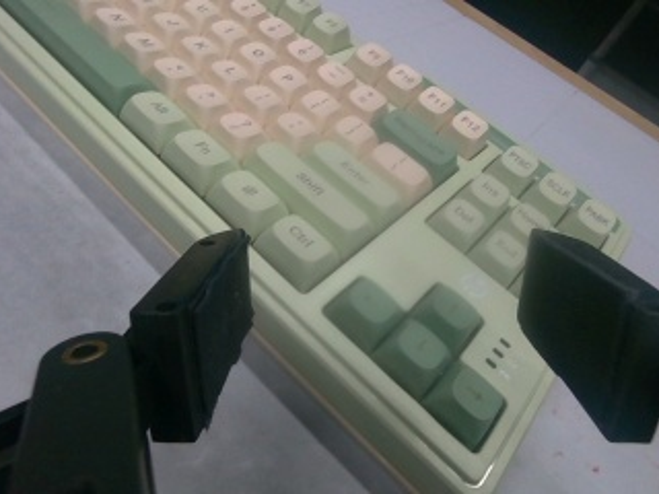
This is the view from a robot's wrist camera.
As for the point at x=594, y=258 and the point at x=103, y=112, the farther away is the point at x=103, y=112.
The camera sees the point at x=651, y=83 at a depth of 1279 millimetres.
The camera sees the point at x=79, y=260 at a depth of 146 millimetres.
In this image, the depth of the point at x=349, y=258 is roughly 148 millimetres.
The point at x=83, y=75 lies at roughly 166 millimetres from the camera.
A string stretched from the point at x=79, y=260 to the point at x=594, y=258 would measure 144 millimetres.
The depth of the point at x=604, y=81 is 1357 millimetres.
